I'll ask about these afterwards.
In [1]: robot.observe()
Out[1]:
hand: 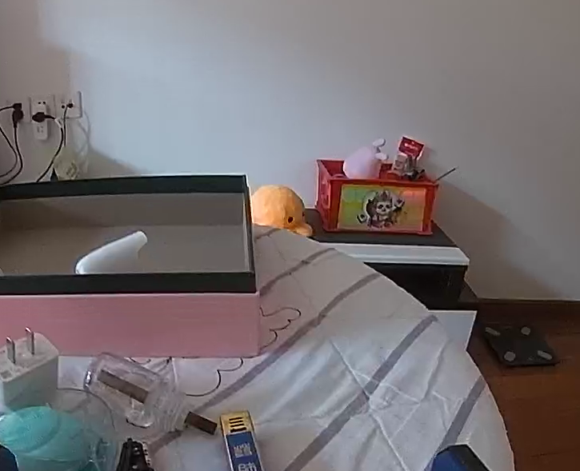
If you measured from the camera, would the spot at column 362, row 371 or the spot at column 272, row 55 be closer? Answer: In this photo, of the spot at column 362, row 371 and the spot at column 272, row 55, the one closer to the camera is the spot at column 362, row 371.
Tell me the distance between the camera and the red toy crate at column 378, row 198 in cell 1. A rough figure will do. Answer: The red toy crate at column 378, row 198 in cell 1 has a depth from the camera of 1.4 m.
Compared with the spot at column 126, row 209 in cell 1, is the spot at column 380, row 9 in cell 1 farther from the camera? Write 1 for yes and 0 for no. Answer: 1
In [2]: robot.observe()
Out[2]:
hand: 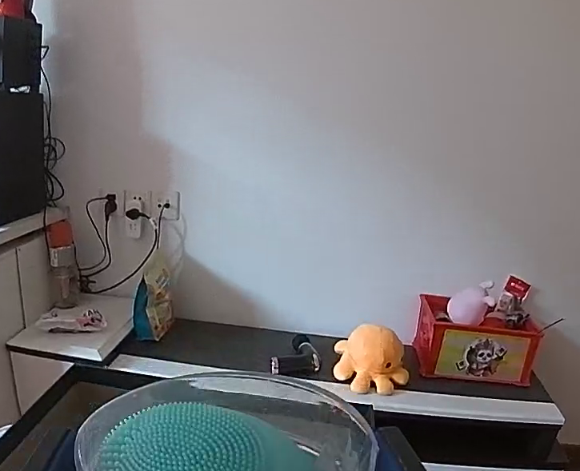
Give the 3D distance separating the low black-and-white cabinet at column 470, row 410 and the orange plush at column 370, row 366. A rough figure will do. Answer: As the crow flies, the low black-and-white cabinet at column 470, row 410 to the orange plush at column 370, row 366 is 0.3 m.
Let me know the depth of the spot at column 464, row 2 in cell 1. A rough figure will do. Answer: The spot at column 464, row 2 in cell 1 has a depth from the camera of 1.4 m.
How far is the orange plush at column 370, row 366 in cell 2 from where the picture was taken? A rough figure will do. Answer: From where the picture was taken, the orange plush at column 370, row 366 in cell 2 is about 1.1 m away.
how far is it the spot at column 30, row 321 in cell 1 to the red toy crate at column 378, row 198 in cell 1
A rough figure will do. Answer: The spot at column 30, row 321 in cell 1 and the red toy crate at column 378, row 198 in cell 1 are 1.2 m apart.
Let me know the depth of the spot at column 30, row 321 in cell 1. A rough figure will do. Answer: The spot at column 30, row 321 in cell 1 lies at roughly 0.3 m from the camera.
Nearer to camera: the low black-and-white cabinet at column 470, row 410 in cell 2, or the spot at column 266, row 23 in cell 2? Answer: The nearer to the camera, of the low black-and-white cabinet at column 470, row 410 in cell 2 and the spot at column 266, row 23 in cell 2, is the low black-and-white cabinet at column 470, row 410 in cell 2.
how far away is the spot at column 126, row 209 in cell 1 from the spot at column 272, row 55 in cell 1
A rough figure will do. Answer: Measured point to point, the spot at column 272, row 55 in cell 1 and the spot at column 126, row 209 in cell 1 are 1.1 m apart.
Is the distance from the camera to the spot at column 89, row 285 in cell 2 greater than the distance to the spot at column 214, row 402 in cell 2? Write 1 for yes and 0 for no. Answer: 1
